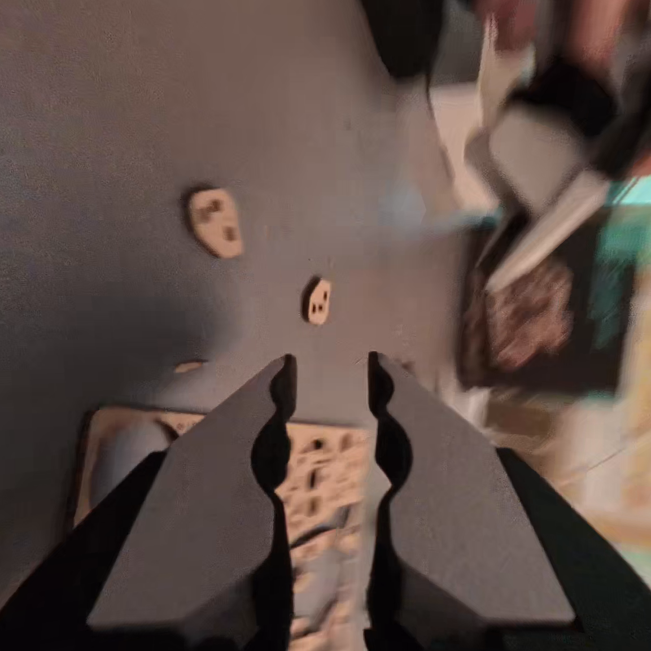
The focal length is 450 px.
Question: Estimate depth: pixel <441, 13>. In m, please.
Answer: 0.273 meters.

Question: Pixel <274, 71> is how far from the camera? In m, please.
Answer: 0.169 meters.

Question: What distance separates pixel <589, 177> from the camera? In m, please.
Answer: 0.210 meters.

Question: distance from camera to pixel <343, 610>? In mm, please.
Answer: 254 millimeters.

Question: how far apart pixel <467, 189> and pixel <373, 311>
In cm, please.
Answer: 22.3 centimeters.

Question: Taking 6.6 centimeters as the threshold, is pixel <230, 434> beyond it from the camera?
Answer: Yes.

